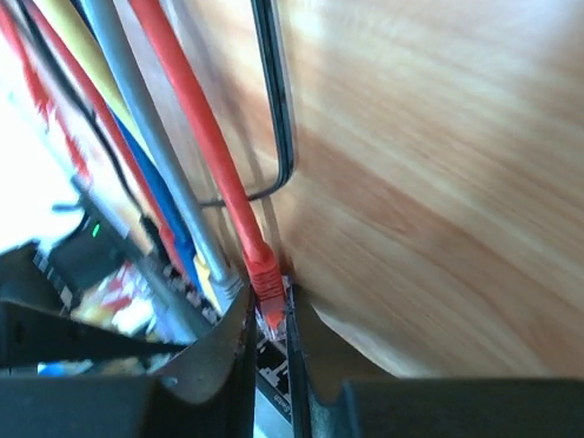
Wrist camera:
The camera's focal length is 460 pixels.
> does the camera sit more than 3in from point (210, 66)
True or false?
true
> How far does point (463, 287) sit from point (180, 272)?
Somewhere around 162mm.
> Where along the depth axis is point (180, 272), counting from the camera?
217mm or so.
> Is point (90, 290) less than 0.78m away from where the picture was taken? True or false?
true
